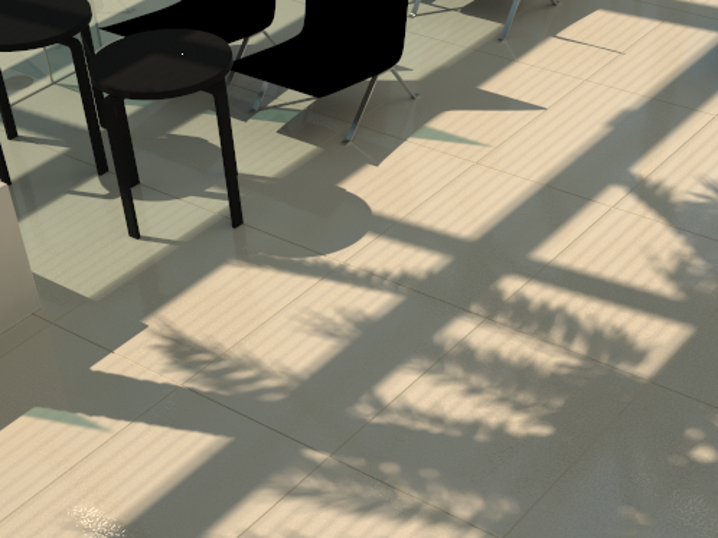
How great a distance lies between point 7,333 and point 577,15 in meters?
4.34

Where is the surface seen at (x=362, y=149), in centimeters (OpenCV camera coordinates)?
(2, -63, 709)

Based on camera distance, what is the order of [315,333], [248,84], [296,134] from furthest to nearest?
[248,84]
[296,134]
[315,333]

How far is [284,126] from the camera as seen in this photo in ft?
24.1

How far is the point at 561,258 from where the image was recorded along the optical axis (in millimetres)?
6096

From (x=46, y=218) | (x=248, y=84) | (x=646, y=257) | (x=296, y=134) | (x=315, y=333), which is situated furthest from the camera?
(x=248, y=84)

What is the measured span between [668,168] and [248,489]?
3.09m

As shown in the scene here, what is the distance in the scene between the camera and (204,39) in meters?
6.44

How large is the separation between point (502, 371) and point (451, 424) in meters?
0.41

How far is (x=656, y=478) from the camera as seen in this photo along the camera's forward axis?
189 inches

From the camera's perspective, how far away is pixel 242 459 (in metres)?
5.01

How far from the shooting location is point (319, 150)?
7.10 metres

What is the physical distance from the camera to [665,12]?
8.35 metres

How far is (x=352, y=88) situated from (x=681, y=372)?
3115 mm

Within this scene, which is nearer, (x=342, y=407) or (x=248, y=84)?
(x=342, y=407)

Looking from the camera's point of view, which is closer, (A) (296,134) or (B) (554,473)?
(B) (554,473)

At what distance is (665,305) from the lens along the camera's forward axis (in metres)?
5.74

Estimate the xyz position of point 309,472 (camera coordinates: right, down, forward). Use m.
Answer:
(-0.20, 0.79, 4.92)

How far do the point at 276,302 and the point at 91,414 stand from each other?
3.51ft

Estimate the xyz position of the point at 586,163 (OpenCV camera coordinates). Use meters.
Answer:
(1.19, -0.53, 6.83)

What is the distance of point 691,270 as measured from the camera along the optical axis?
5.96 metres

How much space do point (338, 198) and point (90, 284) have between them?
53.9 inches

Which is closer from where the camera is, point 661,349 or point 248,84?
point 661,349
